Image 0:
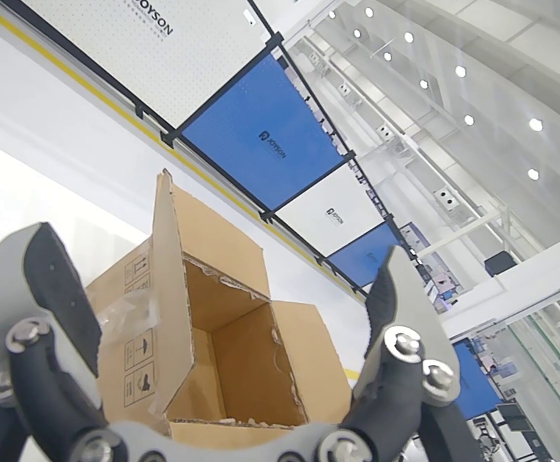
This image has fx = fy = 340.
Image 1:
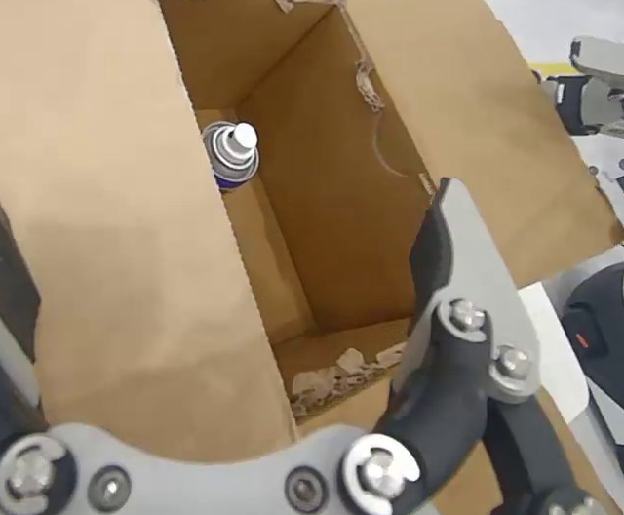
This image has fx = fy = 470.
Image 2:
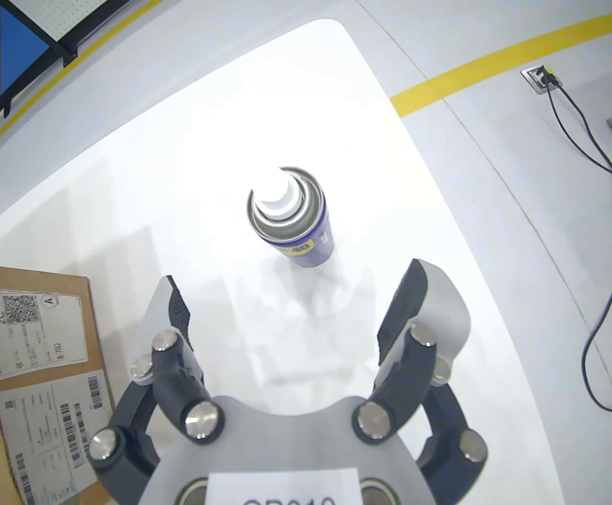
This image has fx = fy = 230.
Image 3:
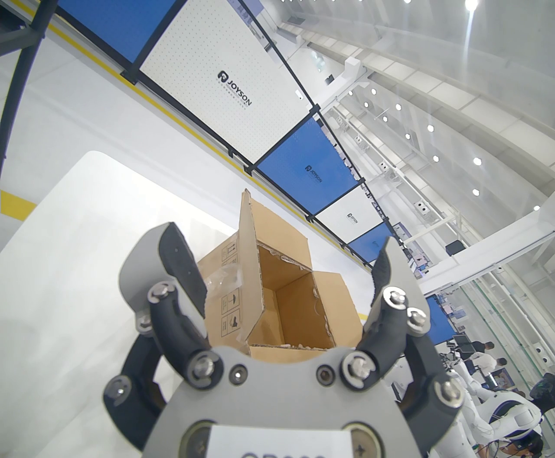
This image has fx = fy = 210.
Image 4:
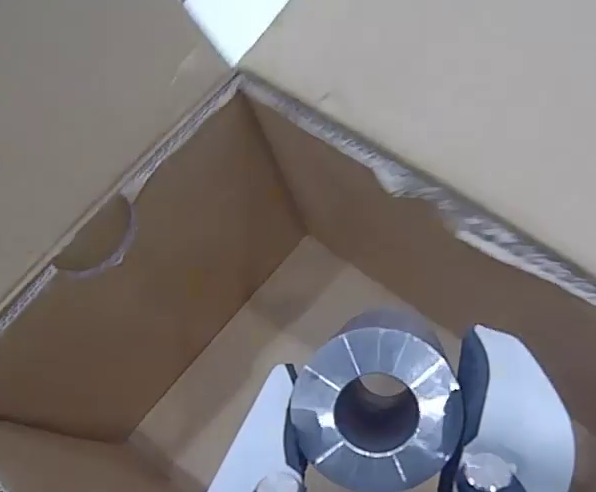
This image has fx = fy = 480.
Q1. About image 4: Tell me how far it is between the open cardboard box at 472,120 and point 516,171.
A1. Approx. 0.03 metres

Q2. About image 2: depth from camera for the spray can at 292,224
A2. Approx. 0.12 metres

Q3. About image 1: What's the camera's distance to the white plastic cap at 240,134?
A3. Approx. 0.27 metres

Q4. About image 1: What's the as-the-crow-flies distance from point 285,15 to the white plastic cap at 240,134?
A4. Approx. 0.10 metres

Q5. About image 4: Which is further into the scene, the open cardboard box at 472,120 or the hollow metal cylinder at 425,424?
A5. The open cardboard box

